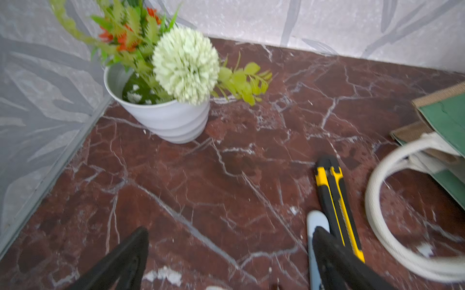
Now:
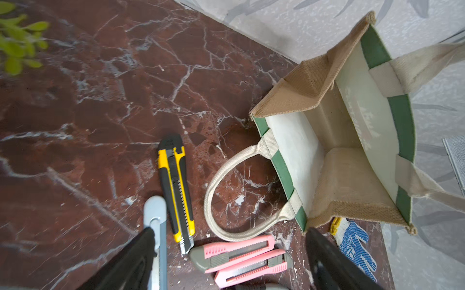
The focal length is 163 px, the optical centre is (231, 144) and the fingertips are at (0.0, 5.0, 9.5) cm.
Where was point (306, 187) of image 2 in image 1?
out of view
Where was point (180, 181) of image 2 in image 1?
[341, 201]
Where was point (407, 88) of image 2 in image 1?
out of view
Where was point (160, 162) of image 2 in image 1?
[319, 178]
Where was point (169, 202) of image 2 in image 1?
[332, 221]
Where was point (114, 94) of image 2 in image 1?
[278, 123]
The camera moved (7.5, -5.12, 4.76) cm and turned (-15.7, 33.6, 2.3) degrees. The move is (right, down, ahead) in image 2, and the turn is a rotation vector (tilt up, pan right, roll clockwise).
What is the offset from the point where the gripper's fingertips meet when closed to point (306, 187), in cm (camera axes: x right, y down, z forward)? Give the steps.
Match in image 1: out of view, so can't triangulate
Depth ~ 29.4 cm
Right of the camera ~ 13.5 cm
Down from the camera ~ 7.3 cm
Offset = (right, down, depth) - fingertips = (13.5, 7.3, 29.4) - (0.0, 5.0, 9.5) = (13.5, 2.3, 19.9) cm
Between the fingers? no
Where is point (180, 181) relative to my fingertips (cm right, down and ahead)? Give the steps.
Match in image 1: (341, 201)
Lens distortion: small
With the camera's turn undone = (341, 201) rotated by (15.7, -33.6, -2.3) degrees = (231, 146)
Disparity in x = 231 - 180 = 51 px
Pixels from centre = 231 - 231 = 0 px
Depth = (focal length * move right - pixels from centre * move ahead) / disparity = (163 * 7.5 - 0 * 4.76) / 51 = (1222.5 - 0) / 51 = 1222.5 / 51 = 24.0 cm
Right of the camera ~ -7.5 cm
Down from the camera ~ 5.1 cm
Offset = (right, down, depth) - fingertips = (-7.5, 5.1, 24.0) - (0.0, 5.0, 9.5) = (-7.5, 0.1, 14.5) cm
Between the fingers? no
